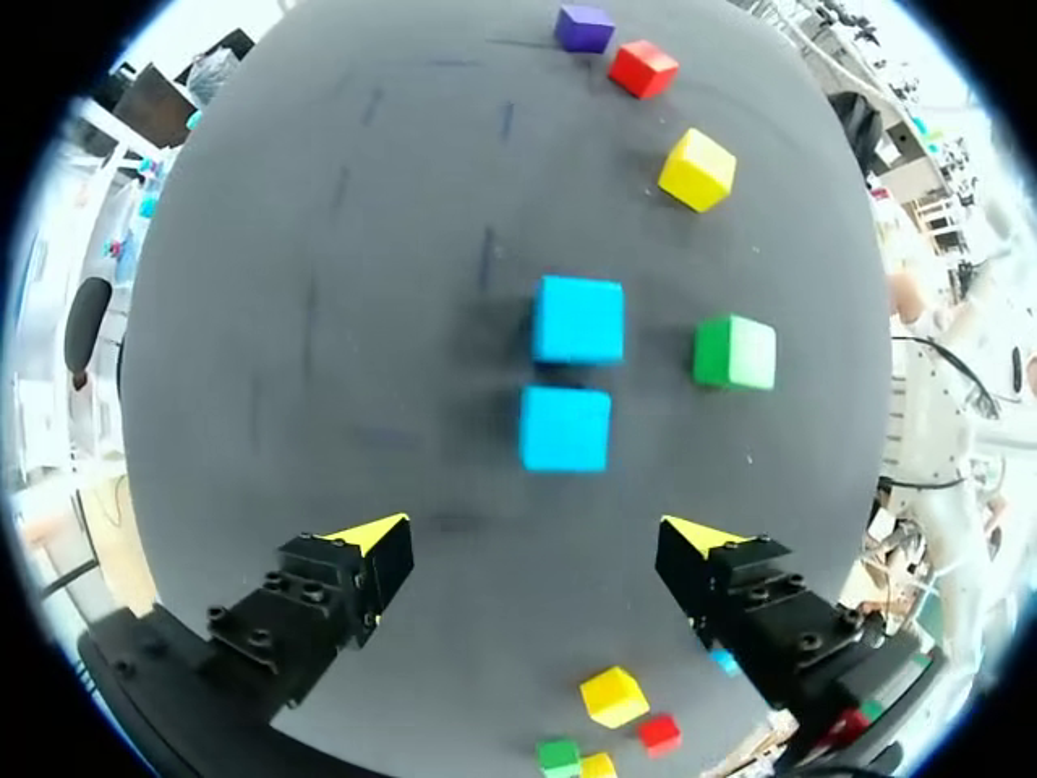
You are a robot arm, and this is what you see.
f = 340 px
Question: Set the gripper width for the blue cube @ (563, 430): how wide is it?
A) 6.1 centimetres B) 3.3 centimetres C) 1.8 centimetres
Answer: B

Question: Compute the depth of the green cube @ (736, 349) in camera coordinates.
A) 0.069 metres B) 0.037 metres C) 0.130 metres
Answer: C

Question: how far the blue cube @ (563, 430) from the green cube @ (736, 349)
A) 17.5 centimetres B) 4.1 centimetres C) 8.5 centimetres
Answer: C

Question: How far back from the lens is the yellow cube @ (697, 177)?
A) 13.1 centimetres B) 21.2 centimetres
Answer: A

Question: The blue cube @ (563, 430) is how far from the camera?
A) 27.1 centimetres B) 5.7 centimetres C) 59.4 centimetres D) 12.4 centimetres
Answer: D

